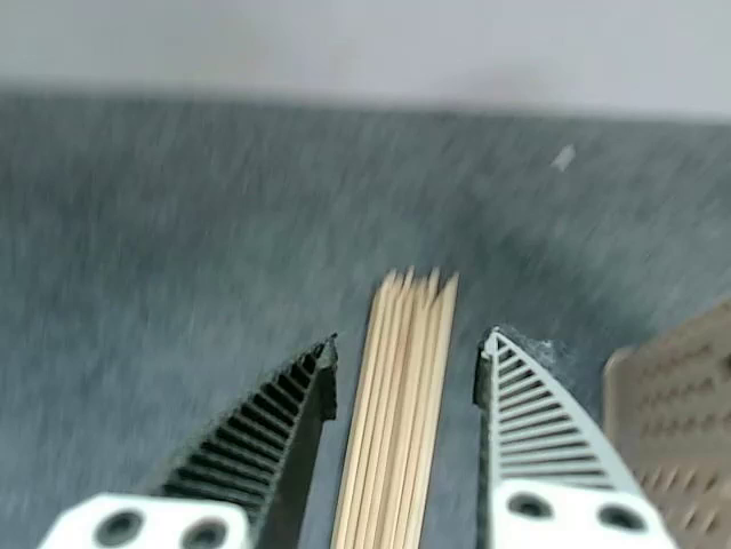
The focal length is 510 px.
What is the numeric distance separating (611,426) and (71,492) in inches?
13.15

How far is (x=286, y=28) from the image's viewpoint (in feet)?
1.23

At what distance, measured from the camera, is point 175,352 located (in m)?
0.35

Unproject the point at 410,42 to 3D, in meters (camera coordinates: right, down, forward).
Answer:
(0.033, -0.168, 0.375)

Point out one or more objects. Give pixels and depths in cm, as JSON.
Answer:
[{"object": "chopsticks", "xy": [400, 413], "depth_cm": 32.0}]

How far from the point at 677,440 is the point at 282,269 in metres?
0.25

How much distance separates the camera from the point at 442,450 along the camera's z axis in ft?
1.03

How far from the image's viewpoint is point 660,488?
246 millimetres

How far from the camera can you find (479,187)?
1.249ft

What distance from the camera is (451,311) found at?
0.34 m

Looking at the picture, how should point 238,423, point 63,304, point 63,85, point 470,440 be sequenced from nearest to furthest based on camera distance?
point 238,423
point 470,440
point 63,304
point 63,85

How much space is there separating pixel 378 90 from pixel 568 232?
186mm

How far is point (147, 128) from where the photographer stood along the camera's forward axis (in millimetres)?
418

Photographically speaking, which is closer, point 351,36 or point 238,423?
point 238,423

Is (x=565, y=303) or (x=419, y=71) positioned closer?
(x=565, y=303)

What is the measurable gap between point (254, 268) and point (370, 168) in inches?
4.54

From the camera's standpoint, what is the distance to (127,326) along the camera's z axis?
1.173 ft

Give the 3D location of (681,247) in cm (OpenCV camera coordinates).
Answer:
(21.6, -1.8, 35.3)
